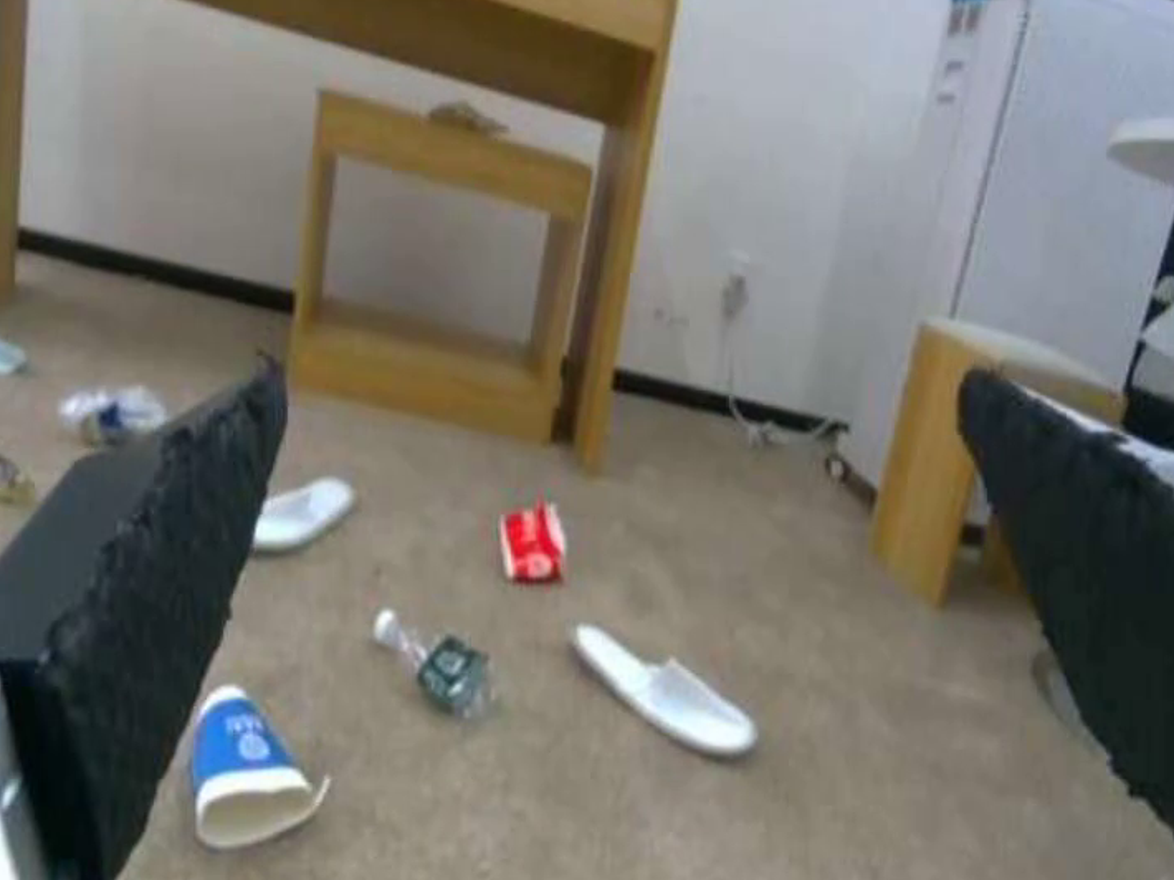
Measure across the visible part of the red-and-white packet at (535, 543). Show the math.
Physical size ≈ 10.5 cm
Opposite edges: (499, 546), (564, 541)
Size in the image = √((564 − 499)² + (546 − 541)²) = 65 px
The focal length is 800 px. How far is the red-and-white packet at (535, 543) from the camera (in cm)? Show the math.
Distance from the camera = focal length × physical size / size in the image = 800 × 10.5 / 65 = 129.2 cm
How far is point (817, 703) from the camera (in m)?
1.18
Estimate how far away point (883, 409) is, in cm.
201.9
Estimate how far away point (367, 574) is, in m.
1.17
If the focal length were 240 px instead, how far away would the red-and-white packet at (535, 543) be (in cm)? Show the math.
Distance from the camera = focal length × physical size / size in the image = 240 × 10.5 / 65 = 38.8 cm
